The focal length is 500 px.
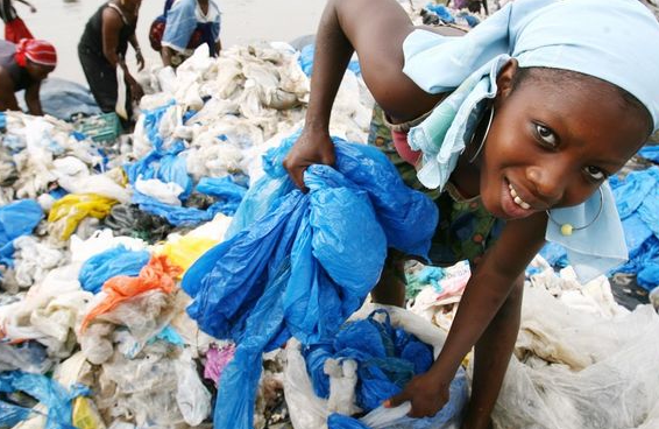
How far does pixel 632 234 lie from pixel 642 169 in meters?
1.35

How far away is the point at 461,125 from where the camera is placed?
0.90 metres

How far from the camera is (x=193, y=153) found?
3.63 meters

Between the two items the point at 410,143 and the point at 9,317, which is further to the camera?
the point at 9,317

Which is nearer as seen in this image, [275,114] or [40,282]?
[40,282]

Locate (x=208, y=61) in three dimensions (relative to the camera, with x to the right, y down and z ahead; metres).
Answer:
(-1.11, -1.41, 4.70)

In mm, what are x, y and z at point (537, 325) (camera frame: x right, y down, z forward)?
(814, 435, 1946)

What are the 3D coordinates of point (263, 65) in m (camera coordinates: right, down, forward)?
(-0.59, -1.34, 4.57)

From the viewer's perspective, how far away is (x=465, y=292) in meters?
1.30

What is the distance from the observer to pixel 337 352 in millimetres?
1588

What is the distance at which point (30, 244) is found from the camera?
294cm

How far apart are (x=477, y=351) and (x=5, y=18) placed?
5.95 metres

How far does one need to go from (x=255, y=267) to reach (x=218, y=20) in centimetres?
482

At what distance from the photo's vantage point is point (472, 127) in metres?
0.96

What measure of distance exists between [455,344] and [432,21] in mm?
4253

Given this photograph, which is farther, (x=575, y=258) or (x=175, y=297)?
(x=175, y=297)

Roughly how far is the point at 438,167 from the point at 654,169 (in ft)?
10.3

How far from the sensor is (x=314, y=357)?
63.1 inches

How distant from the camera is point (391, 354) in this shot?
1.65 m

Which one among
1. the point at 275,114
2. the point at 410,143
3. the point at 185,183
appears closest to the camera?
the point at 410,143

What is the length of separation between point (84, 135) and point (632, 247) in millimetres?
4061

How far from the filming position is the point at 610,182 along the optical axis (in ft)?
11.6

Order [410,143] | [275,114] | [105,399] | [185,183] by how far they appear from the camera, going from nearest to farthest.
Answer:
[410,143] < [105,399] < [185,183] < [275,114]
